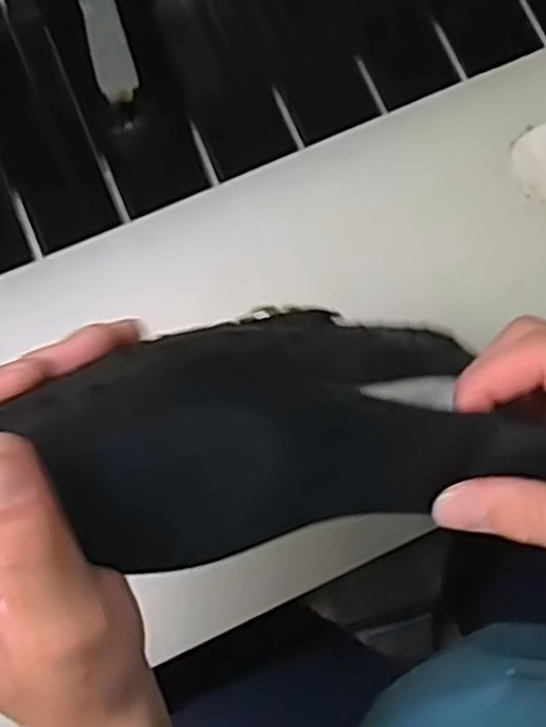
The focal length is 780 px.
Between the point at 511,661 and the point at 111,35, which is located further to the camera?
the point at 111,35

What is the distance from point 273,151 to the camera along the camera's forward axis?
1.782ft

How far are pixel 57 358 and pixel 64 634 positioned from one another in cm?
8.6

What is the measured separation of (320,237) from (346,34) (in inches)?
6.29

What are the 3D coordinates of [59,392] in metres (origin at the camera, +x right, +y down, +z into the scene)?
(-0.066, 0.009, 0.255)

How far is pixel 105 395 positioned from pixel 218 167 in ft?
1.040

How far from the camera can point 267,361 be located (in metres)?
0.292

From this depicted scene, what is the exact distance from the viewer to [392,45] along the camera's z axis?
1.759ft

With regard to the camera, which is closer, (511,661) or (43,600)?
(43,600)

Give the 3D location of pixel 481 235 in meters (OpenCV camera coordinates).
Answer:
(0.128, -0.079, 0.458)

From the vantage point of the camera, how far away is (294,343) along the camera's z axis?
11.83 inches

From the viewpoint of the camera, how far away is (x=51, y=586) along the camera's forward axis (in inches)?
9.52

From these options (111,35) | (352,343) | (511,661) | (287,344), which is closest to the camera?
(287,344)

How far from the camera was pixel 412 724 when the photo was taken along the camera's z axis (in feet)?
1.336

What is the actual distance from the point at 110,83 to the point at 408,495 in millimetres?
354

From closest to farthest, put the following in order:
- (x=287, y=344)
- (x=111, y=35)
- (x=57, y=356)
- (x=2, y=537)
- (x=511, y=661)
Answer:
(x=2, y=537)
(x=57, y=356)
(x=287, y=344)
(x=511, y=661)
(x=111, y=35)

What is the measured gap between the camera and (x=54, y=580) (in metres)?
0.242

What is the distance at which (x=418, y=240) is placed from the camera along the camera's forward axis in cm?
47.3

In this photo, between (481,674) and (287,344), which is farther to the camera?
(481,674)

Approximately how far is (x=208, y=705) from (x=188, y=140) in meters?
0.411

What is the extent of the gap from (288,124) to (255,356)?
11.87 inches

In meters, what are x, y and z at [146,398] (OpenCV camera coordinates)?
(-0.041, 0.011, 0.270)

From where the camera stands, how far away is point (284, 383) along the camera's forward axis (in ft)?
0.965
